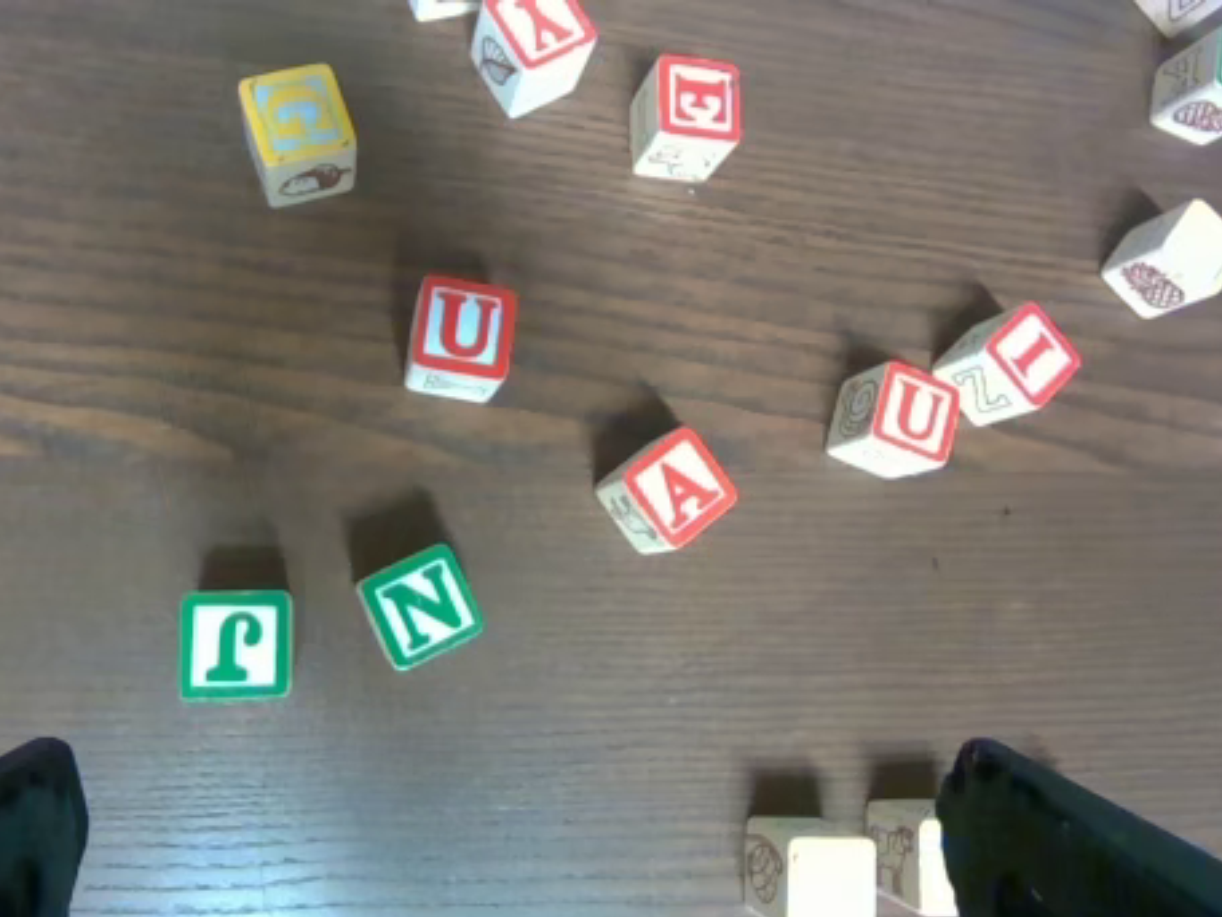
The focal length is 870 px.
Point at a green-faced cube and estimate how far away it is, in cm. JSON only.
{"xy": [239, 628], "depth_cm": 24.6}
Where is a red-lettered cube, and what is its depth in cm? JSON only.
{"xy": [668, 492], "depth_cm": 27.8}
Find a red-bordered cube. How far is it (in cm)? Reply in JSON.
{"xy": [464, 309], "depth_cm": 27.2}
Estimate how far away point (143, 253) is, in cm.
28.6
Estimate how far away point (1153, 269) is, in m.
0.342
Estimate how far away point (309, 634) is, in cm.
28.0
